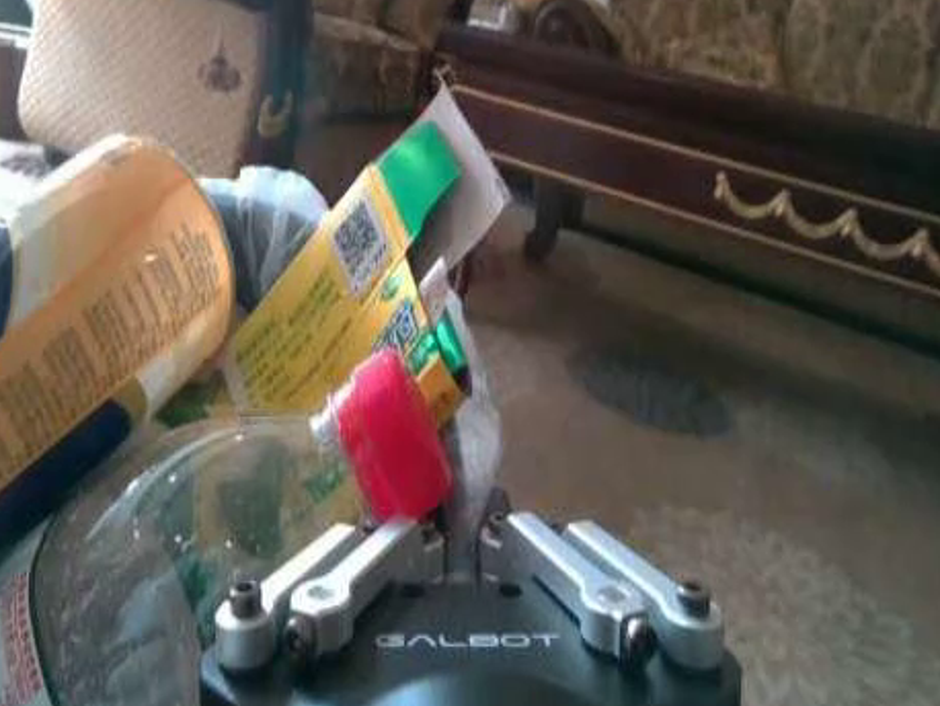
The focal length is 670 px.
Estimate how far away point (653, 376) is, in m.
1.539
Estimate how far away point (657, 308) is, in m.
1.982
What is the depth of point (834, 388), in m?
1.697
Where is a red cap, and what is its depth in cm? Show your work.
Pixel: (395, 438)
Opposite edges: (349, 459), (436, 421)
Size in pixels = √((436 - 349)² + (459 - 421)²) = 95 px
True size ≈ 2.3 cm
Distance = focal length × true size / size in pixels = 670 × 2.3 / 95 = 16.2 cm
